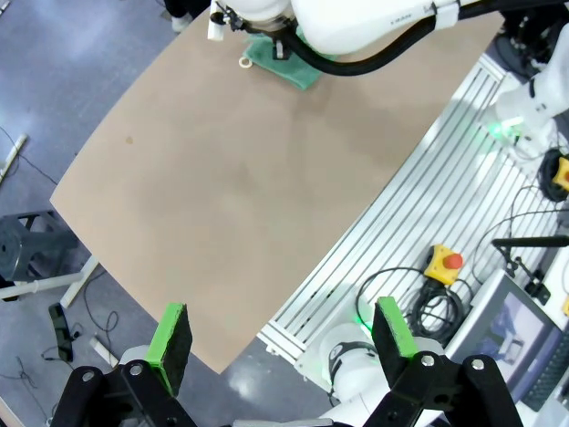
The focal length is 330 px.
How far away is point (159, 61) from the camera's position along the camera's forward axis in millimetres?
701

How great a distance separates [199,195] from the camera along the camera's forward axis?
677mm

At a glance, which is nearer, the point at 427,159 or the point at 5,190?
the point at 427,159

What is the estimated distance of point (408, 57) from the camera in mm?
679

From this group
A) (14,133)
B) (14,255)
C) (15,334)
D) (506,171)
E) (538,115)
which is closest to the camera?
(538,115)

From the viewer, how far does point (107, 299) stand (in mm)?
1559

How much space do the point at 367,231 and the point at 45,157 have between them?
192.0cm

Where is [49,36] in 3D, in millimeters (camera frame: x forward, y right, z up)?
(1709, -1698, 1290)

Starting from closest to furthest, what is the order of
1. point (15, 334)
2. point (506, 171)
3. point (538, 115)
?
point (538, 115), point (506, 171), point (15, 334)

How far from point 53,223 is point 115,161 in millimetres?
1264

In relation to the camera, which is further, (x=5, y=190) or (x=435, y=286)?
(x=5, y=190)

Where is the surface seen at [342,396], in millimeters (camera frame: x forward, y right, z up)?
(541, 108, -337)

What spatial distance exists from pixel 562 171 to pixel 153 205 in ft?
3.682

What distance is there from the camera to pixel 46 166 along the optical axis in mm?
1637

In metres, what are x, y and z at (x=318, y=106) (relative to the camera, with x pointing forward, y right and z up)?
(0.679, 0.073, 0.228)

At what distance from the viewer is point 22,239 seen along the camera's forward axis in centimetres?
120.3

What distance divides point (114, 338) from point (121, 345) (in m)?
0.057

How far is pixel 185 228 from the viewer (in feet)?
2.212

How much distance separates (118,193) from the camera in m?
0.685

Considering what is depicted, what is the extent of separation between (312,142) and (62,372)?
2.018 m

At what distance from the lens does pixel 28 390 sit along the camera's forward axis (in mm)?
1545

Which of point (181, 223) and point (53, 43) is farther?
point (53, 43)

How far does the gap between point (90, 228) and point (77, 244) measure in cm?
114.7
